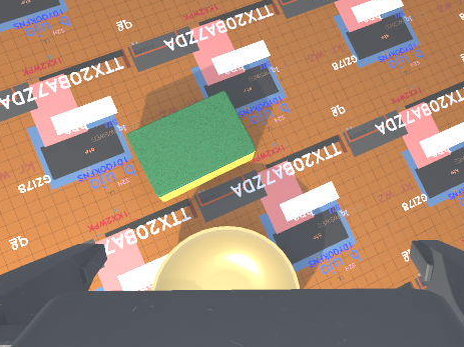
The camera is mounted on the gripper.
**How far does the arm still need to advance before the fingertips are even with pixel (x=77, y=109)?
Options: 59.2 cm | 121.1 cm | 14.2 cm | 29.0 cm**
29.0 cm

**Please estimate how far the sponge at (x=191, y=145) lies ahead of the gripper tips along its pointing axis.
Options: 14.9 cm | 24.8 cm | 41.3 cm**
24.8 cm

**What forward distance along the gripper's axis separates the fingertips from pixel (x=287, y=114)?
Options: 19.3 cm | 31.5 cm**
31.5 cm

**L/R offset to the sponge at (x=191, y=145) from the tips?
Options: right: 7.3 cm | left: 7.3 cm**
left: 7.3 cm

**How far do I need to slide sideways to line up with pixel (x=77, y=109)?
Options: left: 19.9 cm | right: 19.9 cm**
left: 19.9 cm

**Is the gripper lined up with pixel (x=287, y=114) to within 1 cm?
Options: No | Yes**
No

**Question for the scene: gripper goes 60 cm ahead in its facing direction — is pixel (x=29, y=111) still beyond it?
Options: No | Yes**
No

